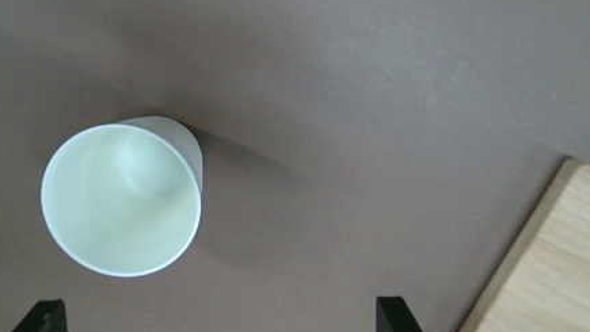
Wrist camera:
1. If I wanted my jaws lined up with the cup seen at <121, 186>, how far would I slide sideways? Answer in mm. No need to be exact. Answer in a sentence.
My estimate is 71 mm to the left.
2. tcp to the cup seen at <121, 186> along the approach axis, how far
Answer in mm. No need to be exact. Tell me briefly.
162 mm along the approach axis.
